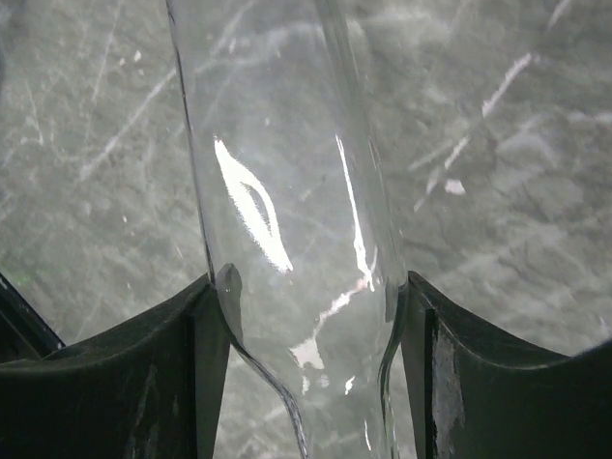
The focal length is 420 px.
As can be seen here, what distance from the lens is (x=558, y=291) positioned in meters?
0.17

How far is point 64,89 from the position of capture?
0.29m

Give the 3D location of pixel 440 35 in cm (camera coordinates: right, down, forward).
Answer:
(6.1, -8.8, 18.6)

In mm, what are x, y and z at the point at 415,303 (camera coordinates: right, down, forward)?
(29, 19, 107)

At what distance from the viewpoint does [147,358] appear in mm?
76

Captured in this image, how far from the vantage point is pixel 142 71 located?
0.863 ft

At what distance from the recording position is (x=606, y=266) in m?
0.17

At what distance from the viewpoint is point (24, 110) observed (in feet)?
1.03

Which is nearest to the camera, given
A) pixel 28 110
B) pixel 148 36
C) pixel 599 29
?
pixel 599 29

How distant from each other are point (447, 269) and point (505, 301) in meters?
0.03

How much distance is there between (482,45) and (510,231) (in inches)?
3.27

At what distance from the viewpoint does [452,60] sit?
18.5 cm

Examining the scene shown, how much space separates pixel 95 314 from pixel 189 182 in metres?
0.13

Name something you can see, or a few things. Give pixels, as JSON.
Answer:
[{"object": "clear glass wine bottle", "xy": [291, 182]}]

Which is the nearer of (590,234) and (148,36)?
(590,234)

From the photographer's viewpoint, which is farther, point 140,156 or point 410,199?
point 140,156

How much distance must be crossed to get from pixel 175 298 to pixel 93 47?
0.24m

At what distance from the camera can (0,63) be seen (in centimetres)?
32.0
